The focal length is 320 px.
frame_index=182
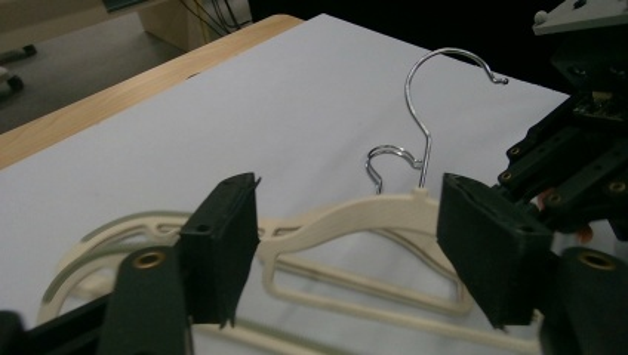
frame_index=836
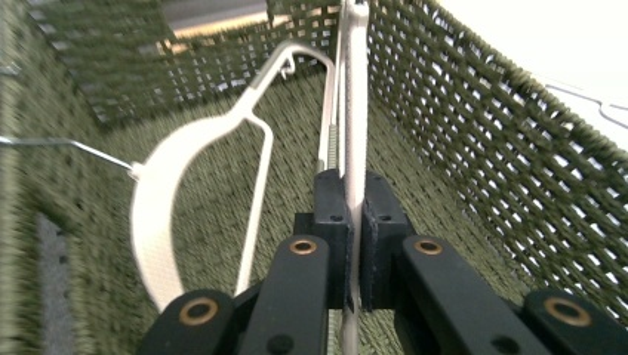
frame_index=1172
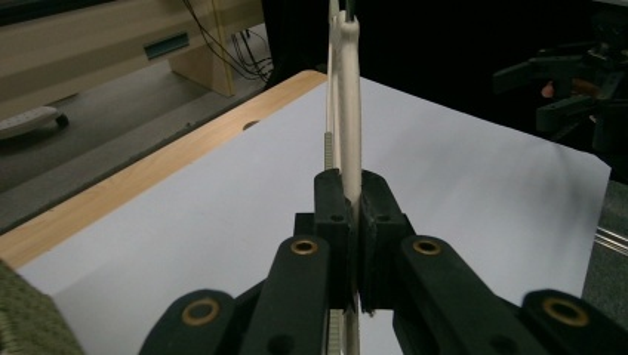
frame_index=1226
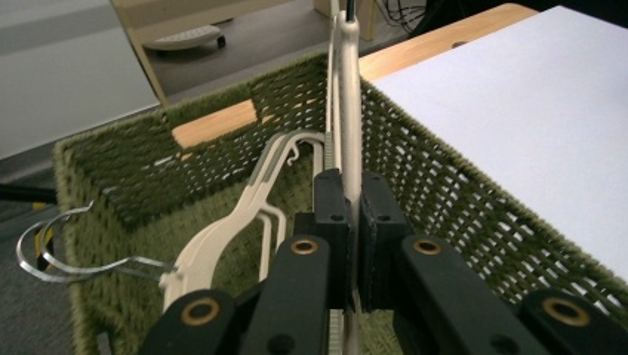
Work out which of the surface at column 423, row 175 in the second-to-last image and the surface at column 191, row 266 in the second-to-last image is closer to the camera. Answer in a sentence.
The surface at column 191, row 266 in the second-to-last image is the nearer one.
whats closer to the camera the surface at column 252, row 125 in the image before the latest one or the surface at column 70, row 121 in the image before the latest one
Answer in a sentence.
It looks like the surface at column 252, row 125 in the image before the latest one is nearer.
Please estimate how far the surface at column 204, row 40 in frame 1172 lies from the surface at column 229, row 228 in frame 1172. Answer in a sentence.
It's about 144.3 centimetres.
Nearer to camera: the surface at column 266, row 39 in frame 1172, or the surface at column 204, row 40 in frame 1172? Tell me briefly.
The surface at column 204, row 40 in frame 1172, I think.
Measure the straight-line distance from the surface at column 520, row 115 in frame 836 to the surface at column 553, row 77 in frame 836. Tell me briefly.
Straight line: 26.0 centimetres.
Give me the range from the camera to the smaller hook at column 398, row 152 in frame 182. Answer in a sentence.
That's 32.2 centimetres.
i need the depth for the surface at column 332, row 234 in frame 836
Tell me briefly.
Close to 7.9 centimetres.
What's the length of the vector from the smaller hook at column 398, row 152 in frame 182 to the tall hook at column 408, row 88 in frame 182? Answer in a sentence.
They're about 11.5 centimetres apart.
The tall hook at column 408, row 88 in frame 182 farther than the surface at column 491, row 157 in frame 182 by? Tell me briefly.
Around 7.0 centimetres deeper.
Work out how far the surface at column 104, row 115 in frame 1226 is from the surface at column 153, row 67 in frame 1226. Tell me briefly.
Looks like 55.2 centimetres.
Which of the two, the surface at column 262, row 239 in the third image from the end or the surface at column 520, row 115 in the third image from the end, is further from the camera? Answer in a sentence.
My answer is the surface at column 262, row 239 in the third image from the end.
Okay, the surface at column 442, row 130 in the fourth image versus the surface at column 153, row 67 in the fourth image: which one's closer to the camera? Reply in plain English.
The surface at column 442, row 130 in the fourth image, by the look of it.
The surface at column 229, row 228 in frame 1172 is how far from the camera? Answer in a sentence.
The surface at column 229, row 228 in frame 1172 sits about 40.0 centimetres away.
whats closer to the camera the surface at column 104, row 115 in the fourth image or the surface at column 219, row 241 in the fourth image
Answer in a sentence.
The surface at column 219, row 241 in the fourth image is closer.
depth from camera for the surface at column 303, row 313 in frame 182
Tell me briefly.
Looks like 21.8 centimetres.
